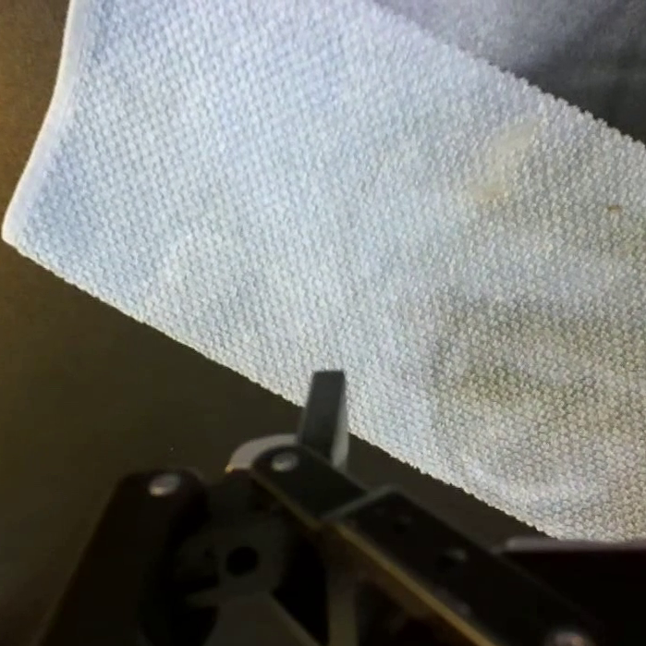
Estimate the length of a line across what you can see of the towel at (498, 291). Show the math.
Real size ≈ 17.5 cm
Edges: (409, 463), (590, 117)
Apparent size = sqrt((590 - 409)^2 + (463 - 117)^2) = 390 px
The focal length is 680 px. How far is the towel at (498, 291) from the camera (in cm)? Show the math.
Distance from the camera = focal length * real size / apparent size = 680 * 17.5 / 390 = 30.5 cm
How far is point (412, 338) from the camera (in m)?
0.312
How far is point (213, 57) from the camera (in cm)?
28.9
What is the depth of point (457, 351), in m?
0.310
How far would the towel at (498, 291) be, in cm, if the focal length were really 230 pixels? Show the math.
Distance from the camera = focal length * real size / apparent size = 230 * 17.5 / 390 = 10.3 cm
